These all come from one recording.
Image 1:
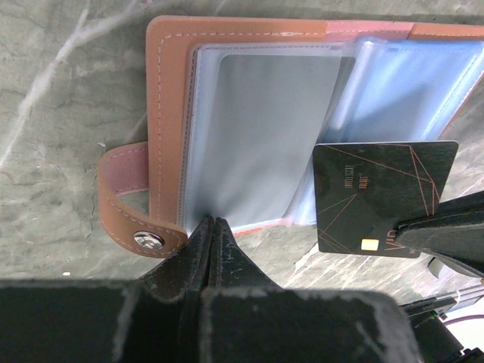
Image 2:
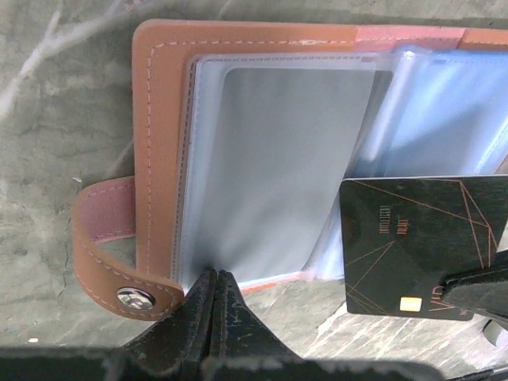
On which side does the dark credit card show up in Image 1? right
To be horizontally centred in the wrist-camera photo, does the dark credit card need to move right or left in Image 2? left
